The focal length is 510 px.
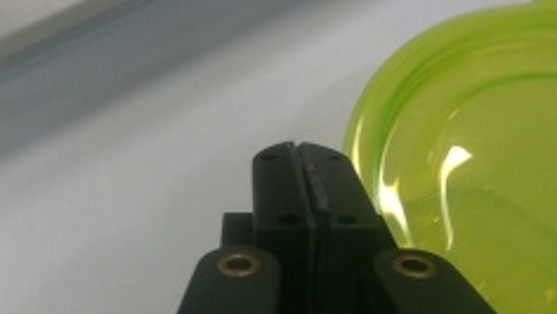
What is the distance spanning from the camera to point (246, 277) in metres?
0.076

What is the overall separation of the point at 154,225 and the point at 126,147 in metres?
0.034

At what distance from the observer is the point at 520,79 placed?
0.189 metres

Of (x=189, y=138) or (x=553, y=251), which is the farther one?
(x=189, y=138)

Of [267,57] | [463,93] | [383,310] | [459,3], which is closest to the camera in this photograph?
[383,310]

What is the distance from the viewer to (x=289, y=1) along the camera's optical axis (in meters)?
0.230

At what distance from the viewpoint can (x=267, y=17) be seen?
22.4 cm

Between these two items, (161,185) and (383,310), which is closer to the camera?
(383,310)

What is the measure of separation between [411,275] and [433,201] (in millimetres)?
98

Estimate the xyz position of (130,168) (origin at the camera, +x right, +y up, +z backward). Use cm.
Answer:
(-5.2, -0.4, -18.0)

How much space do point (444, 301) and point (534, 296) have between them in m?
0.103

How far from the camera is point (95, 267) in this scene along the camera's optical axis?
0.519 ft

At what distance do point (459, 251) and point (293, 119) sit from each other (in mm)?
75

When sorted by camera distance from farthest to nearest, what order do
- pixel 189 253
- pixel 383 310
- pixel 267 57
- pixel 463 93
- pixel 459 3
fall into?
pixel 459 3, pixel 267 57, pixel 463 93, pixel 189 253, pixel 383 310

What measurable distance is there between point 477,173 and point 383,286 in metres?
0.117

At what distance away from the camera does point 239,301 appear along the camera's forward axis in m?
0.070

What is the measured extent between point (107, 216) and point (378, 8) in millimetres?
144

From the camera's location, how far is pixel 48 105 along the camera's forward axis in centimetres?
19.4

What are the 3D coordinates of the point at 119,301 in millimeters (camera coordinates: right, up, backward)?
(-49, -44, -153)

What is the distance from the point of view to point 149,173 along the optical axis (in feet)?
0.587

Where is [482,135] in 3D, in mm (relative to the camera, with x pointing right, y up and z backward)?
(71, 7, -182)

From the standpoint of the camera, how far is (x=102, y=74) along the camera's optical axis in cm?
20.3

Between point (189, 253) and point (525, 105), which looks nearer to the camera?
point (189, 253)
